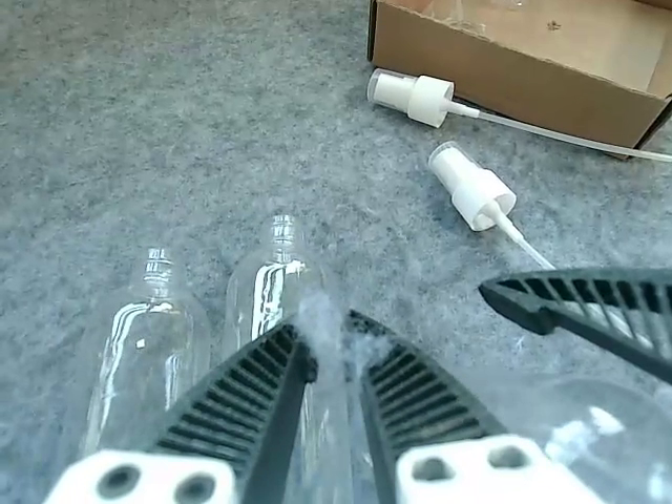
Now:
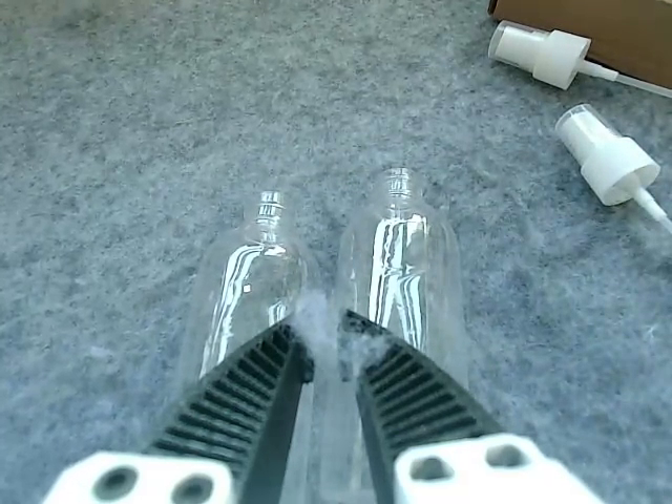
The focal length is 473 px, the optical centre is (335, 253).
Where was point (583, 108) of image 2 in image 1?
[449, 145]
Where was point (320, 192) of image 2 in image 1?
[216, 241]
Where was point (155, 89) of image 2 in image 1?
[49, 151]
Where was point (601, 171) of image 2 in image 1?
[467, 201]
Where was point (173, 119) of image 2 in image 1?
[67, 179]
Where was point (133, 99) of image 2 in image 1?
[26, 162]
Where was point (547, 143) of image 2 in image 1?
[424, 177]
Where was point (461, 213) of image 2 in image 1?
[348, 250]
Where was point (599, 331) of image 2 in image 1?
[474, 348]
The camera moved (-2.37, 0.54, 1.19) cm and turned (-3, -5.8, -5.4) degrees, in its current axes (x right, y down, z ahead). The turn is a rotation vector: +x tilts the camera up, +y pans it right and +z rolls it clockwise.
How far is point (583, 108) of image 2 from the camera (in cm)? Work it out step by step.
In image 1: (449, 145)
Lens distortion: small
Without the rotation = (449, 145) rotated by (3, 5.8, 5.4) degrees = (514, 129)
Shift in x = 514 − 583 = -69 px
Pixels from centre = 514 − 335 = 179 px
Depth = (focal length × move right − pixels from centre × move ahead) / shift = (473 × (-2.37) − 179 × 1.19) / (-69) = (-1121.01 − 213.01) / (-69) = -1334.02 / (-69) = 19.3 cm
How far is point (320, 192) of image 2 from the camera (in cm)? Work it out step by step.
In image 1: (216, 241)
Lens distortion: small
Without the rotation = (216, 241) rotated by (3, 5.8, 5.4) degrees = (268, 208)
Shift in x = 268 − 320 = -52 px
Pixels from centre = 268 − 335 = -67 px
Depth = (focal length × move right − pixels from centre × move ahead) / shift = (473 × (-2.37) − (-67) × 1.19) / (-52) = (-1121.01 − (-79.73)) / (-52) = -1041.28 / (-52) = 20.0 cm
